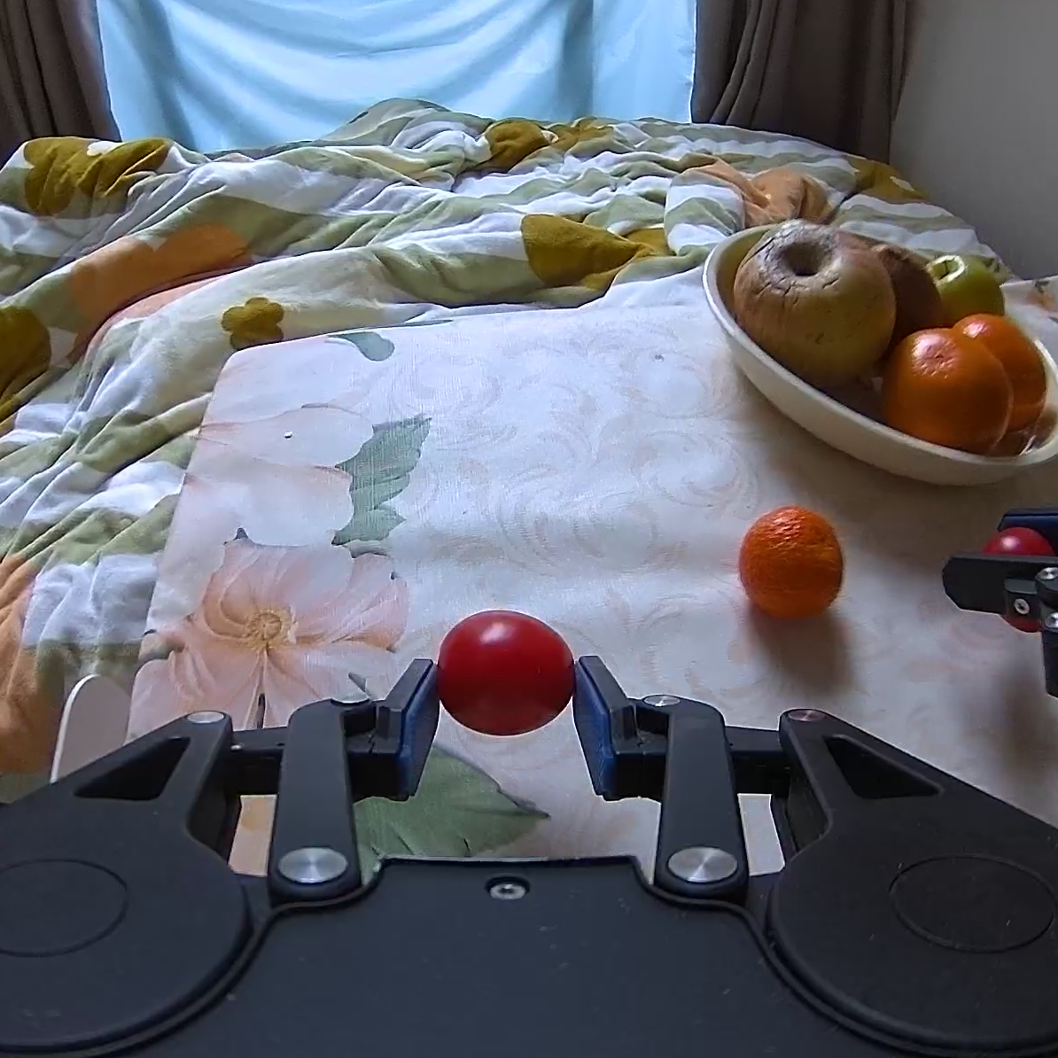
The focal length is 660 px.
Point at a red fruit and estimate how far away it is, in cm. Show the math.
Location: (504, 667)
Edges: (505, 610), (505, 735)
Apparent size = 735 - 610 = 125 px
Actual size ≈ 2.6 cm
Distance = focal length · actual size / apparent size = 660 · 2.6 / 125 = 13.7 cm
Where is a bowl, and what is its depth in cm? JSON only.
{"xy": [844, 428], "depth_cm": 21.5}
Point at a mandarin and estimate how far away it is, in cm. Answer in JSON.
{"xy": [947, 392], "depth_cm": 19.9}
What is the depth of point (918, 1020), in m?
0.035
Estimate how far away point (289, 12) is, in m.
0.983
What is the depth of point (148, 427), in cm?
53.8
